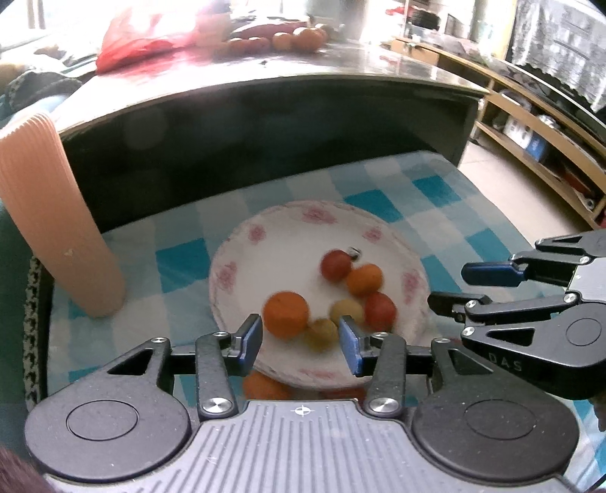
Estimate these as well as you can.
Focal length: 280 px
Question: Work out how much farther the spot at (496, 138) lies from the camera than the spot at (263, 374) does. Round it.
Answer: Around 75 centimeters.

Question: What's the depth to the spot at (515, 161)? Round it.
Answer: Around 103 centimeters.

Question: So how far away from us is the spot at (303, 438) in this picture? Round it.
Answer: Around 5 centimeters.

